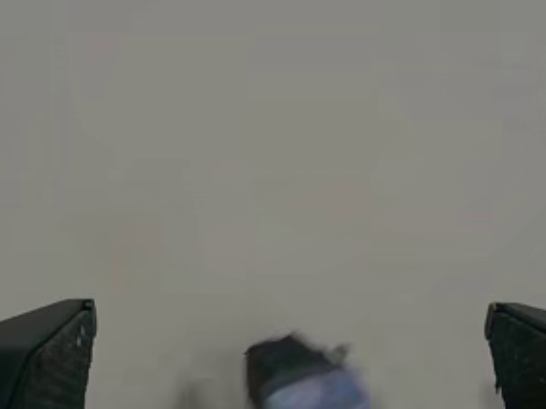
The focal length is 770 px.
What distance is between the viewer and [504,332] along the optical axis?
0.324ft

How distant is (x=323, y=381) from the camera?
11.1 cm

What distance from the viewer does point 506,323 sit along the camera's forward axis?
0.098 m

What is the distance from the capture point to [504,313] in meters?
0.099

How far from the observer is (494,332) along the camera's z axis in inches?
3.98
